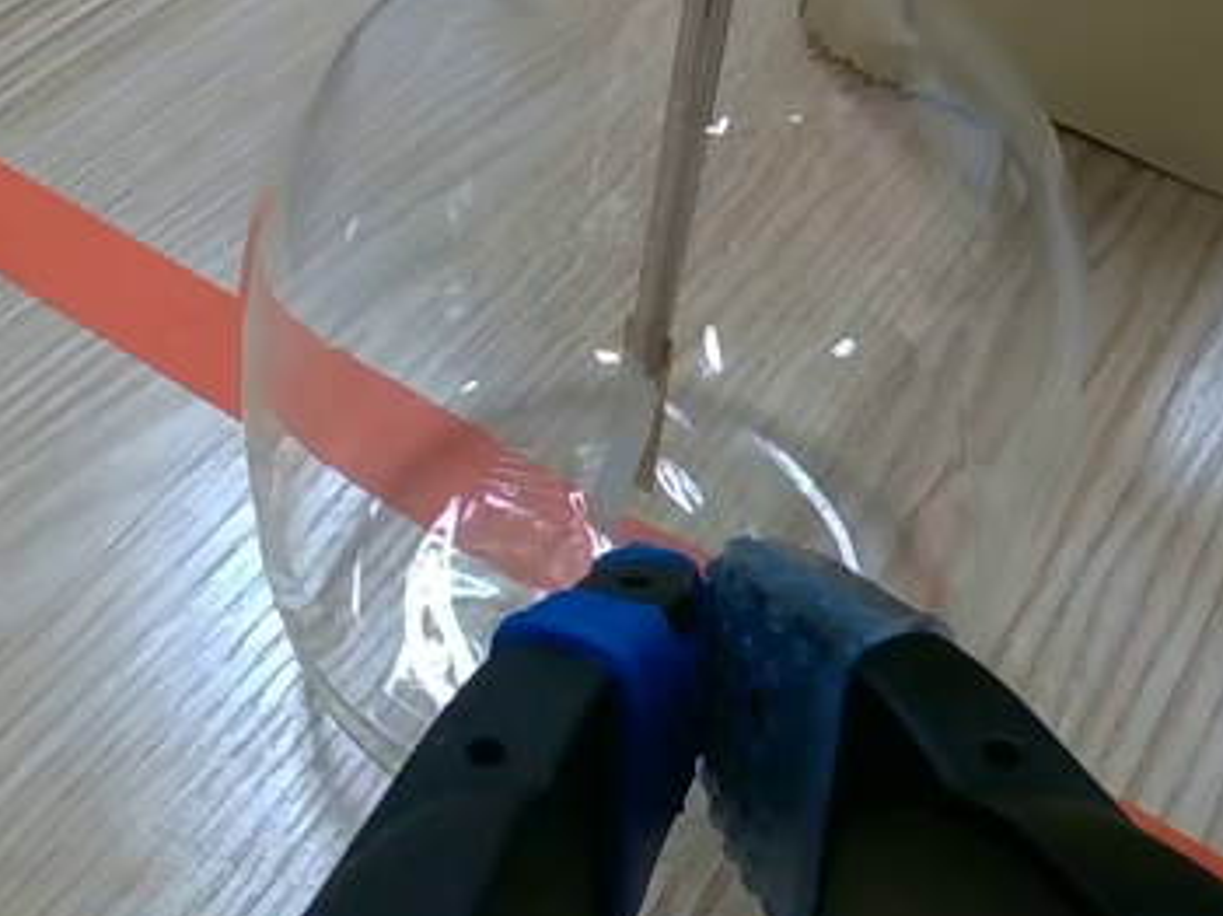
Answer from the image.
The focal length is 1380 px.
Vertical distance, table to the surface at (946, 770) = 90 mm
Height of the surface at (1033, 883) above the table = 94 mm
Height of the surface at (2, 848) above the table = 0 mm
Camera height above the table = 168 mm
